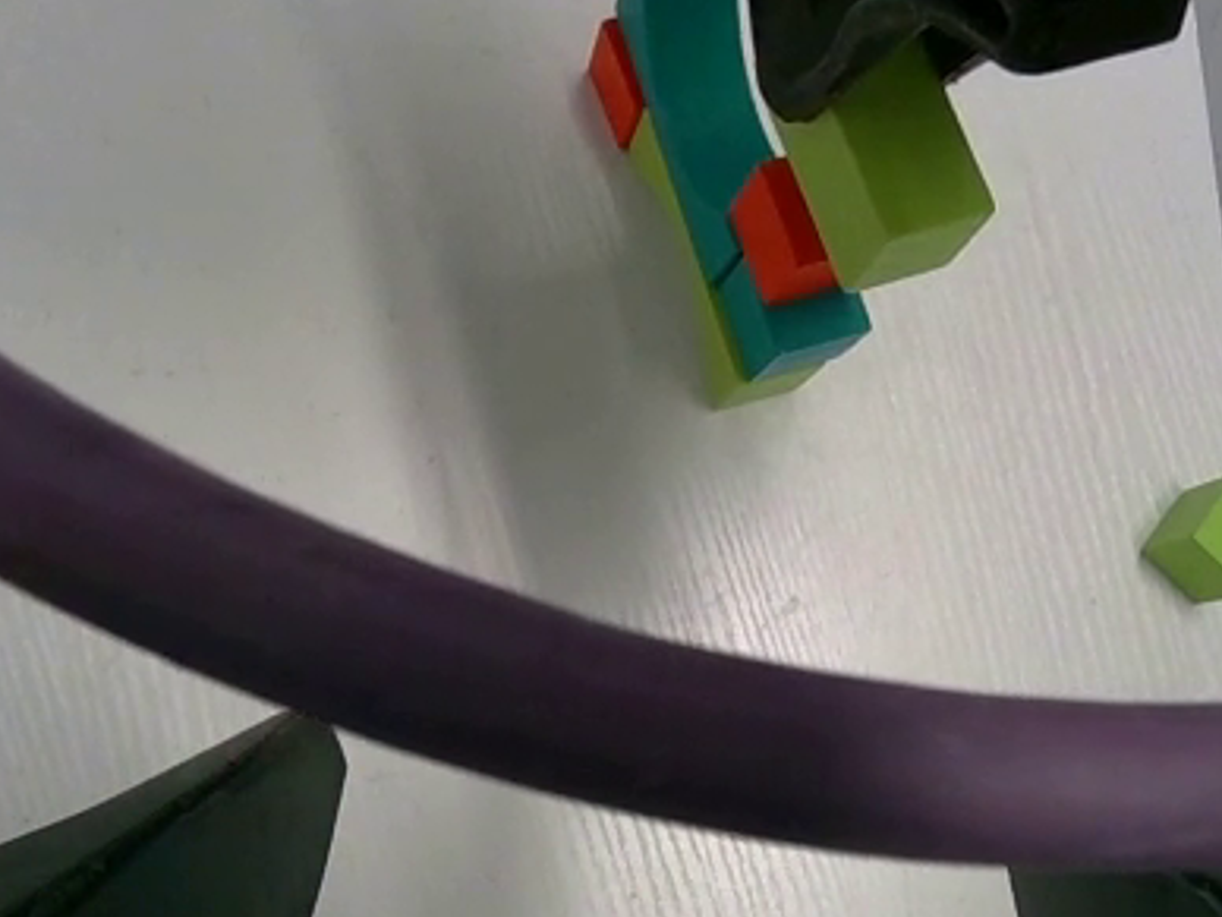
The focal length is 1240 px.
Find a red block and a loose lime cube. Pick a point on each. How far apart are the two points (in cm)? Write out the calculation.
Red block: at (779, 231), depth ≈ 26.4 cm
Loose lime cube: at (1220, 537), depth ≈ 33.5 cm
Offset in the image plane ≈ 13.8 cm
Depth offset = 33.5 − 26.4 = 7.1 cm
Total distance = √(offset in the image plane² + depth offset²) = √(13.8² + 7.1²) = 15.5 cm
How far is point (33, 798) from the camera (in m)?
0.279
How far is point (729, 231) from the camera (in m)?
0.286
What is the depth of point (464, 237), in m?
0.317
